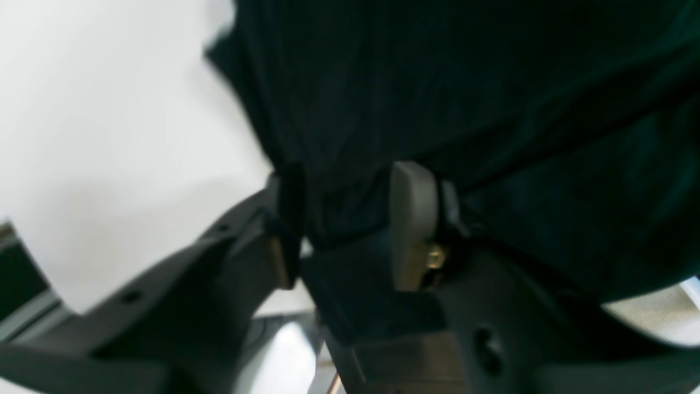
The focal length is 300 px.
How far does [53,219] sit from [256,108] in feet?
0.719

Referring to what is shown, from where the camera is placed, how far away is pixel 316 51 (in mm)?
146

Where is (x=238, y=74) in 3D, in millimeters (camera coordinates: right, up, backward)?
(-61, 65, -154)

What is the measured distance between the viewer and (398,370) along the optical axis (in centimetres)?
61.6

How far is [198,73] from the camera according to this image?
0.525 feet

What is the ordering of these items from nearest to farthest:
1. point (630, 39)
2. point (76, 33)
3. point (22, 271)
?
point (630, 39), point (76, 33), point (22, 271)

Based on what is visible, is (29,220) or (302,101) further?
(29,220)

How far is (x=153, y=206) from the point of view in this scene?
0.205 m

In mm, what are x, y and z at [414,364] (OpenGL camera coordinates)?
(119, -332, -600)

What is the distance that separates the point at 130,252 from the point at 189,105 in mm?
139

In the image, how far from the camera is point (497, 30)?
0.414 feet

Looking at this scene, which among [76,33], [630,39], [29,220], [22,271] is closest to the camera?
[630,39]

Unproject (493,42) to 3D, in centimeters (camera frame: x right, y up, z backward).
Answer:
(6.0, 6.8, -12.8)

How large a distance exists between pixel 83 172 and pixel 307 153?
0.178m

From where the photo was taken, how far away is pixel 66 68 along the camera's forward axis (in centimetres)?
18.0

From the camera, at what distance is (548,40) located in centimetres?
12.5

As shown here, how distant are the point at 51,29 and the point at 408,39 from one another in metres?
0.211

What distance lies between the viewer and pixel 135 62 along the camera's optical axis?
16.7 centimetres

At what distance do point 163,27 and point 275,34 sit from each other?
6.4 cm

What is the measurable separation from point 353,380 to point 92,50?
710mm

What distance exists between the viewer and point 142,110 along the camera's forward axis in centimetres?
17.7

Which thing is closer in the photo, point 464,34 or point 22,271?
point 464,34
